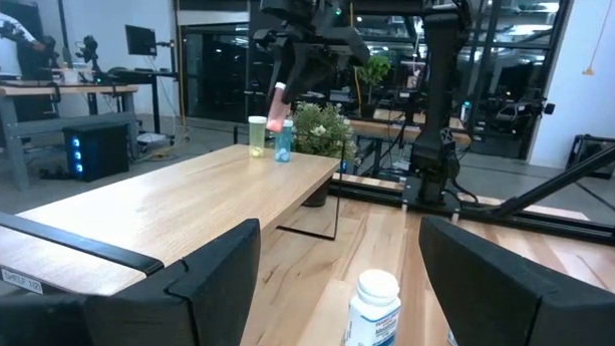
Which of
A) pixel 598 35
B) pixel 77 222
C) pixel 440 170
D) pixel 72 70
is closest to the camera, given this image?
pixel 77 222

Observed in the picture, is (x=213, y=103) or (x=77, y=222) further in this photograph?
(x=213, y=103)

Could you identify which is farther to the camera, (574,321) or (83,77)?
(83,77)

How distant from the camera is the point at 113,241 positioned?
0.809 feet

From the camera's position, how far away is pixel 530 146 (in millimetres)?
4454

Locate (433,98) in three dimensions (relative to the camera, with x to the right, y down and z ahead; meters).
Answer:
(0.254, -0.149, 0.649)

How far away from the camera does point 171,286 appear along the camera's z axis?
2.43 inches

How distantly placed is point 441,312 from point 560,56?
488.8cm

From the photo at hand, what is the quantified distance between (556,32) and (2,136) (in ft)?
19.42

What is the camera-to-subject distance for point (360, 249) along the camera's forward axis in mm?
552

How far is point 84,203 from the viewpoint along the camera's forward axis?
12.01 inches

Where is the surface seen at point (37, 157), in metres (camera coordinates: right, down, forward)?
(-2.442, -0.136, 2.928)

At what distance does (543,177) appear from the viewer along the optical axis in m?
3.92

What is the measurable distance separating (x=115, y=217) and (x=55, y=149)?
3.40 m

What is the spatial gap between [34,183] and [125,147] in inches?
28.71

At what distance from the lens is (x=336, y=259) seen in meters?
0.52

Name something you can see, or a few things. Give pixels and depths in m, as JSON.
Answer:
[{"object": "labelled white bottle", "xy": [373, 312], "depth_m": 0.312}]

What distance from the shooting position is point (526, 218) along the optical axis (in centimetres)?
71.7
